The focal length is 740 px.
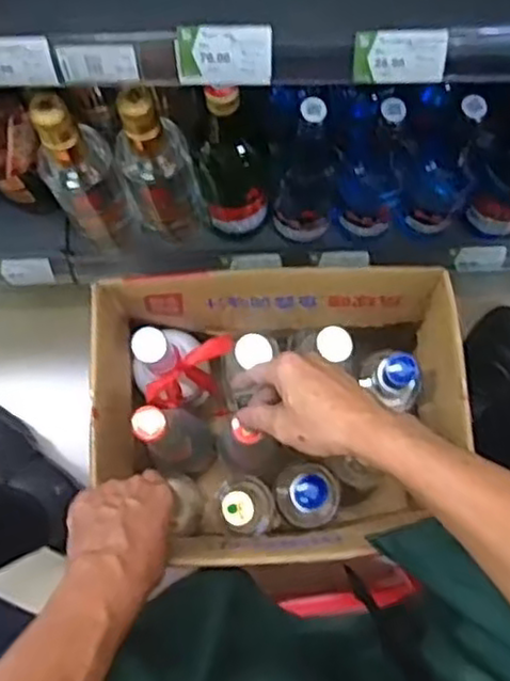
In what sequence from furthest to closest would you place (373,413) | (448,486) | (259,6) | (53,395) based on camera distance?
(53,395)
(259,6)
(373,413)
(448,486)

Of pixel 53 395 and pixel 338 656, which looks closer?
pixel 338 656

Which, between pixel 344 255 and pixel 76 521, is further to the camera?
pixel 344 255

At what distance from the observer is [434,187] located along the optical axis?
0.76 m

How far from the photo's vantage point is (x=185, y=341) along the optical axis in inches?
31.70

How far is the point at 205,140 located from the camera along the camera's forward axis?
0.68 meters

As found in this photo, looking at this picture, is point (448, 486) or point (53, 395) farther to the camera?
point (53, 395)

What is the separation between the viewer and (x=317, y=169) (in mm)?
714

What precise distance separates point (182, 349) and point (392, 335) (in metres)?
0.23

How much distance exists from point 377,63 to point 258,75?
0.09 metres

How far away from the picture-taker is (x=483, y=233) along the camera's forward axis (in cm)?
85.1

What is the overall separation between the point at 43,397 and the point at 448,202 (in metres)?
0.60

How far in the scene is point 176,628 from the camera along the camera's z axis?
571 mm

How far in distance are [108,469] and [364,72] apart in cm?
41.1

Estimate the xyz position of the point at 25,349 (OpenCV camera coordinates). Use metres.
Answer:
(-0.313, 0.012, 1.021)

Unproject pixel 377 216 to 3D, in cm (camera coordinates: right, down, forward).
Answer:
(13.2, -13.4, 78.9)

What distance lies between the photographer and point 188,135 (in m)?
0.70

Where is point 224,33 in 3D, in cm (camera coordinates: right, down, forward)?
(-2.3, -22.9, 54.3)

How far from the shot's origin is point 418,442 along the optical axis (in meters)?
0.52

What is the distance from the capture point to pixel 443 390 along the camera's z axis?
71.3 cm

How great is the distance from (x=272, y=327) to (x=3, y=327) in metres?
0.43

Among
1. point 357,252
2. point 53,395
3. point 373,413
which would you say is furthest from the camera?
point 53,395

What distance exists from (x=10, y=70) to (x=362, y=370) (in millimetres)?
463
